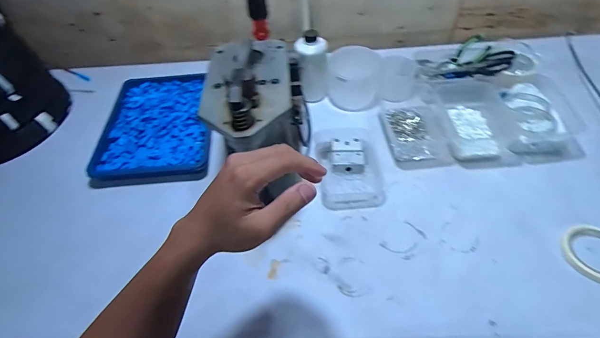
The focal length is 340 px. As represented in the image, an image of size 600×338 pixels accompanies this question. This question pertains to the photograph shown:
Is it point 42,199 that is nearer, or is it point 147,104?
point 42,199

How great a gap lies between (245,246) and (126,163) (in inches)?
19.51

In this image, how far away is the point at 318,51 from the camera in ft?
2.421

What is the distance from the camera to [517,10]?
1.020 metres

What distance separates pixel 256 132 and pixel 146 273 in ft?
0.708

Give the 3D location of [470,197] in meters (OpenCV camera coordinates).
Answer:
(0.309, 0.051, 0.635)

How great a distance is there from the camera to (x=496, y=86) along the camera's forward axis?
2.445 feet

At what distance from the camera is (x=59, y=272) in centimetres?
56.5

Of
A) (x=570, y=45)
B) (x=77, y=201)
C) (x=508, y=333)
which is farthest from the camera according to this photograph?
(x=570, y=45)

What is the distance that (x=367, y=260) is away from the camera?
568 mm

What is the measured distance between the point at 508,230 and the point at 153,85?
2.695 feet

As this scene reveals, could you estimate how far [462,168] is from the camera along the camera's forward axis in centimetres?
68.3

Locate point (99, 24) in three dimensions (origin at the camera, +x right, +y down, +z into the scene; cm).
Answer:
(-54.5, -39.4, 91.4)

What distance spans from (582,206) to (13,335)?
3.073 ft

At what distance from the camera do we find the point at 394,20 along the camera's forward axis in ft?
3.271

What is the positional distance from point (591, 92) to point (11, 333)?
1.184m

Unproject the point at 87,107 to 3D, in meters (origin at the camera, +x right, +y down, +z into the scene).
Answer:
(-0.528, -0.154, 0.840)

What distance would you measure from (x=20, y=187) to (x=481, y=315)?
865 mm

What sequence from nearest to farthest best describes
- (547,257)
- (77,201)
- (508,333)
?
(508,333), (547,257), (77,201)

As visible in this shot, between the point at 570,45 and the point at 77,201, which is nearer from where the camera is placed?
the point at 77,201

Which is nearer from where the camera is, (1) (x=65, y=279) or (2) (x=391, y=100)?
(1) (x=65, y=279)

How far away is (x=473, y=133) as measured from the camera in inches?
28.13

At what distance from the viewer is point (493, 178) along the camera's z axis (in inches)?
25.89
